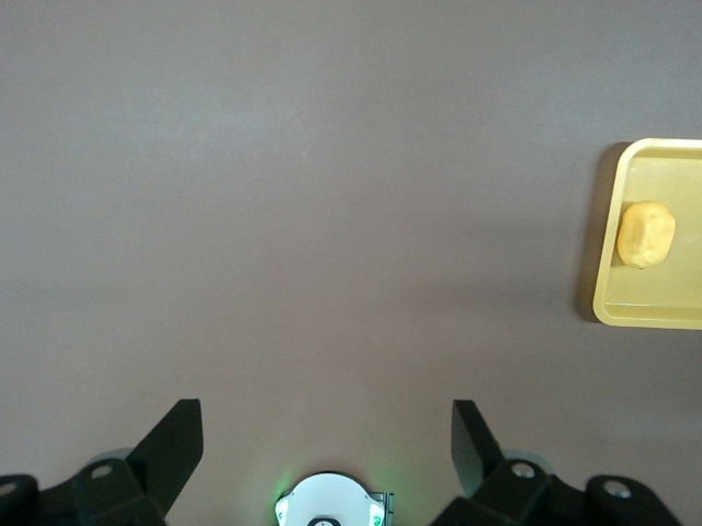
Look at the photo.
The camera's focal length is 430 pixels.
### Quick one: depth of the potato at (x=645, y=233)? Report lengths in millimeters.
About 565 millimeters

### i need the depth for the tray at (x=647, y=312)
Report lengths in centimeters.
About 62.4 centimeters

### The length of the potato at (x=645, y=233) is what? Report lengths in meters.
About 0.090 meters

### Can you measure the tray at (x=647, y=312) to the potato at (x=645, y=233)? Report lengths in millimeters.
About 134 millimeters

